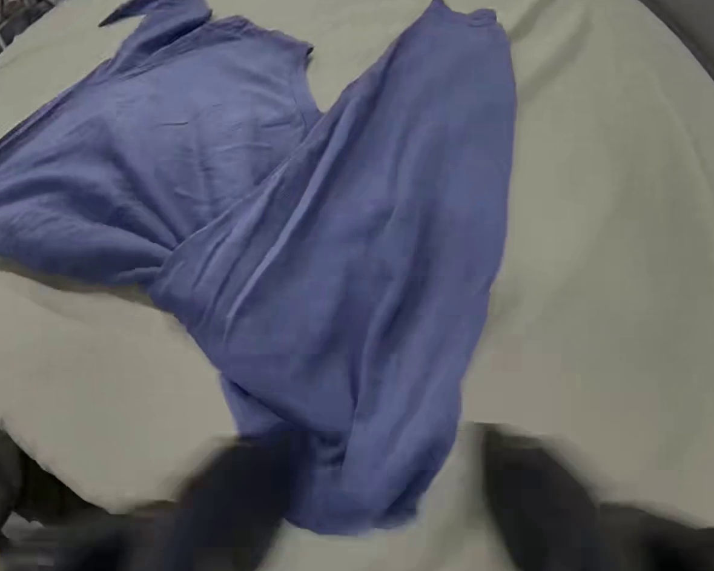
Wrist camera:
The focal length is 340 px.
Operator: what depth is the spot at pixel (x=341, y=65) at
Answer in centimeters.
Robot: 25.8 centimeters.
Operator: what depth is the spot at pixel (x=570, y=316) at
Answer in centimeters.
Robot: 16.6 centimeters.
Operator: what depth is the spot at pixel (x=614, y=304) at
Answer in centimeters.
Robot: 16.7 centimeters.
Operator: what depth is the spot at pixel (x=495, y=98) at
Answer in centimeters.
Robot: 24.2 centimeters.
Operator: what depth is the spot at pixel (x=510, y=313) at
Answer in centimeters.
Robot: 17.1 centimeters.
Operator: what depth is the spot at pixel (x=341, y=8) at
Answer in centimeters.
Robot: 31.6 centimeters.
